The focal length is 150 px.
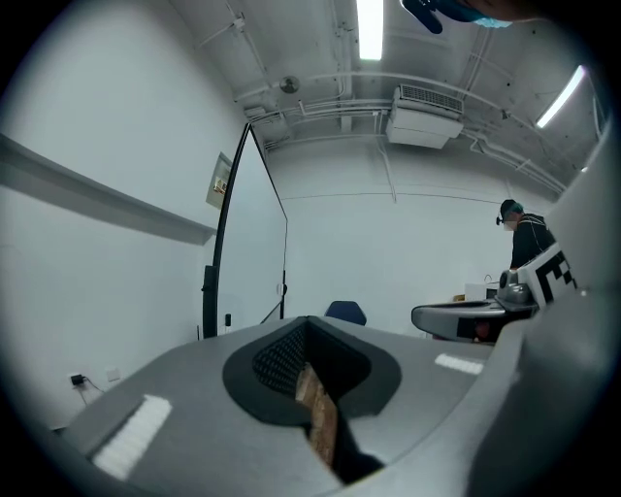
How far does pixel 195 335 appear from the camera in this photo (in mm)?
1019

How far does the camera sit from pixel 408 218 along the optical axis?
5.515ft

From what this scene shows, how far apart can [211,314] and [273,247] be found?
2.502 ft

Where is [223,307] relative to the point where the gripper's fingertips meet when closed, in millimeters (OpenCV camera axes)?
(-274, 134, 289)

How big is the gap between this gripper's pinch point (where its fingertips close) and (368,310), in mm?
1793

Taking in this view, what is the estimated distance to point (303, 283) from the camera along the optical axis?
1785mm

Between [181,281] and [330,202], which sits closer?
[181,281]

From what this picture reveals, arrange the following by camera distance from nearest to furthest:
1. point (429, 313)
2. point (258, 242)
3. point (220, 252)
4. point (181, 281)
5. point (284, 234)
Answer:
point (429, 313), point (220, 252), point (258, 242), point (181, 281), point (284, 234)

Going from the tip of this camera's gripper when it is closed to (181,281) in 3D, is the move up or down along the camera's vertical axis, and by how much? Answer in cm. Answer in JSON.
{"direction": "down", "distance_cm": 23.5}

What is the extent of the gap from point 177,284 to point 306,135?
2.604 metres

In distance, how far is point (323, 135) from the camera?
6.558 ft

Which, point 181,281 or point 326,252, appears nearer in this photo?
point 181,281

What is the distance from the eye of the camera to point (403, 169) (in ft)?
5.859

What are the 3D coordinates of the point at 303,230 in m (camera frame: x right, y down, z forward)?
(-0.076, -0.216, 1.895)

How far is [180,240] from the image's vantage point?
0.968 m

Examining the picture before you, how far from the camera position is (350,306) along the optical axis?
5.209 ft

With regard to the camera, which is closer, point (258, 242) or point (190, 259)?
point (258, 242)

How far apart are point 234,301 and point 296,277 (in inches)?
53.36

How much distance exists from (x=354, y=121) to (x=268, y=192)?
2.213 m

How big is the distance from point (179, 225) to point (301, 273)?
4.508 ft

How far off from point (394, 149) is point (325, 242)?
184.8cm

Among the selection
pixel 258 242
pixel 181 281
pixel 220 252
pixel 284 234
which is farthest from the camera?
pixel 284 234

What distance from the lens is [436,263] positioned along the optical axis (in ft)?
5.020

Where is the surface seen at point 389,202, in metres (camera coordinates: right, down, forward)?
(1.068, -0.594, 1.754)

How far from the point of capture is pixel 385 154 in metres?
1.784

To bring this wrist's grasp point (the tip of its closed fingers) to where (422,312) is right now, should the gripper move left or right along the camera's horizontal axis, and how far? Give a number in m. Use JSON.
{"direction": "right", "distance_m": 0.123}

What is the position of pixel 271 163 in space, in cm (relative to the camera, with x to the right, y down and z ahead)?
(-61.5, -136.1, 215.3)
